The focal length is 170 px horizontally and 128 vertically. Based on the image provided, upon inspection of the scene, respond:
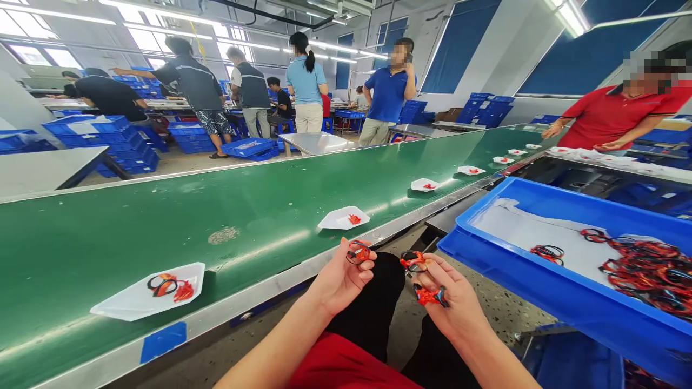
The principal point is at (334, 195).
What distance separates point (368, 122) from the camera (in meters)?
2.01

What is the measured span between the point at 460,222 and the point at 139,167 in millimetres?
3510

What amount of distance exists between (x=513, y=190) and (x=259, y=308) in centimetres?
81.8

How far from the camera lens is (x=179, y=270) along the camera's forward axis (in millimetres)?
305

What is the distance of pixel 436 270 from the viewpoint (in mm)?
246

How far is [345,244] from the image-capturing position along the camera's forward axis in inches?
10.55

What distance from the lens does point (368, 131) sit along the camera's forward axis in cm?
209.5

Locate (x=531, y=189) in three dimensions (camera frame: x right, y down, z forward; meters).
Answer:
(0.607, -0.024, 0.522)

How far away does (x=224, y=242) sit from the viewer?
38.3 cm

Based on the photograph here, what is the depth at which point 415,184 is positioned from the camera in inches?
24.72

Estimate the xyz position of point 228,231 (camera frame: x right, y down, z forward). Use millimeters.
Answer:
(-261, 114, 413)

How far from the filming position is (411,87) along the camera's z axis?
62.82 inches

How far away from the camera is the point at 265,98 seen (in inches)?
106.72

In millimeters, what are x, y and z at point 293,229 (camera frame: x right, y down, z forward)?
(-105, 110, 424)
